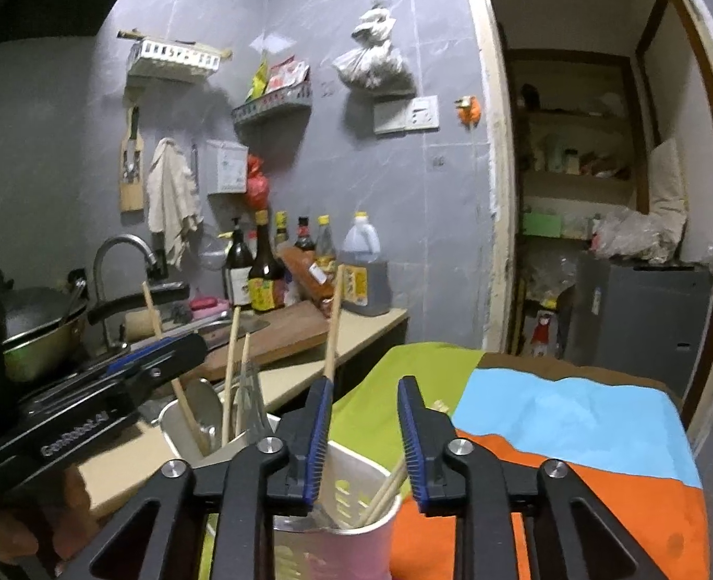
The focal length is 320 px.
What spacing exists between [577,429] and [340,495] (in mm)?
303

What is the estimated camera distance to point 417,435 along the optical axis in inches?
3.40

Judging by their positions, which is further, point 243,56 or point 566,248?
point 566,248

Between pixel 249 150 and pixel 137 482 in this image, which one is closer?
pixel 137 482

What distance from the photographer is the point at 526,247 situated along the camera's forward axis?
5.621ft

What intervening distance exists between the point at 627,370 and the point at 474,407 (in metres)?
0.935

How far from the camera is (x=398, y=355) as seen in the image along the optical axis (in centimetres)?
53.6

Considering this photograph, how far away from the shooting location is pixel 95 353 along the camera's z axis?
1.894 feet

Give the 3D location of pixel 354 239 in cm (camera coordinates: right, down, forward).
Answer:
(-0.5, -12.4, 79.0)

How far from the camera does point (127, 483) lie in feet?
0.777

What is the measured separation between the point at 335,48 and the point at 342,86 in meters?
0.147

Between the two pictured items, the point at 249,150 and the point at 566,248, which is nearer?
the point at 249,150

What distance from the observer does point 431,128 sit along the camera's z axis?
2.265 feet

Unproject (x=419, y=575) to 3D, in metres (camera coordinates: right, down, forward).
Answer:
(0.049, 0.221, 0.172)

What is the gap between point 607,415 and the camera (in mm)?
298

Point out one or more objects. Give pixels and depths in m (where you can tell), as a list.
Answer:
- striped cloth [572, 423]: 0.306 m
- wooden handle [333, 324]
- spoon [204, 402]: 0.220 m

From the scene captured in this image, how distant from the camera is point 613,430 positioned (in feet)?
0.888

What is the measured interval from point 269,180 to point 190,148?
291 mm
